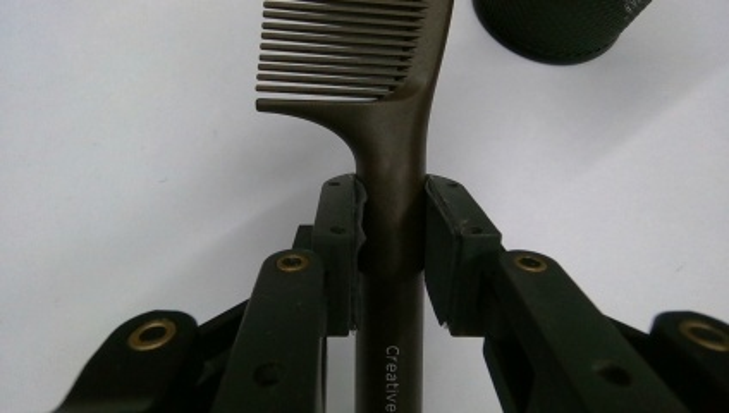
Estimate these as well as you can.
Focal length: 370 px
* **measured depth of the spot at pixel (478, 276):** 0.079 m.
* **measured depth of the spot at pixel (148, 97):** 0.171 m.
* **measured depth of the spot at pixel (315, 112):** 0.092 m.
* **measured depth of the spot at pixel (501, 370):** 0.070 m.
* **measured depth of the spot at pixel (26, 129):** 0.162 m.
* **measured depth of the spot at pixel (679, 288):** 0.158 m.
